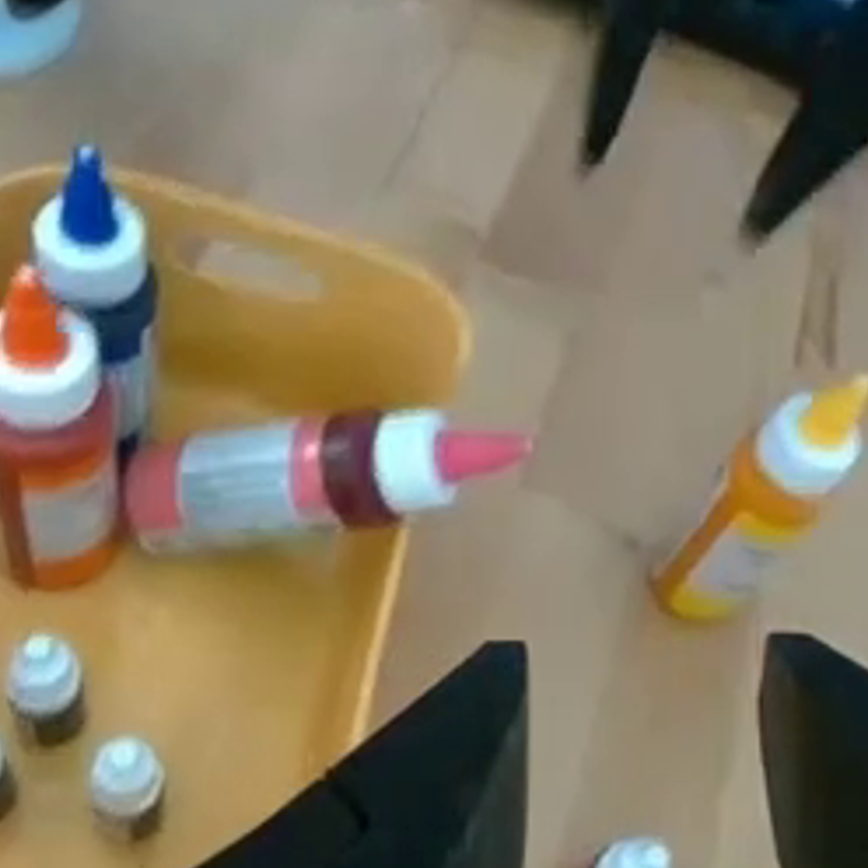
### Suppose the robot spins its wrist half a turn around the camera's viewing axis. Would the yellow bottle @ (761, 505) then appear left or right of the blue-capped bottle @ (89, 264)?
left

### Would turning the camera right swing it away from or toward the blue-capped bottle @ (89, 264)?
away from

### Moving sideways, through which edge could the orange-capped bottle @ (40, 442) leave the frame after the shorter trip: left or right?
left

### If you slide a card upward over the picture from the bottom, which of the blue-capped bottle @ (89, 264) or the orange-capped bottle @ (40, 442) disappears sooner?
the orange-capped bottle

